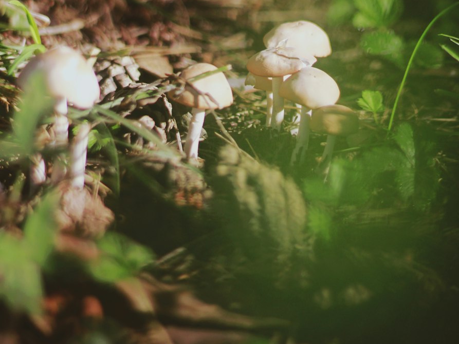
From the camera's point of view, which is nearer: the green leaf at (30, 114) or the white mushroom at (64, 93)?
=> green leaf
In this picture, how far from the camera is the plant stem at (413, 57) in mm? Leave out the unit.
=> 251
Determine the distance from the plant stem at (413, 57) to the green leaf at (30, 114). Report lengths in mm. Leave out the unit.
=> 160
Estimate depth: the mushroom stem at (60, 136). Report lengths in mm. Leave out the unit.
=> 219
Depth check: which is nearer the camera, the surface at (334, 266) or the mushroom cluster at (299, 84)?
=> surface at (334, 266)
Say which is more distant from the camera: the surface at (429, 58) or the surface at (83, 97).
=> surface at (429, 58)
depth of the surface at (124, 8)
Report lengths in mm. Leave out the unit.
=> 341
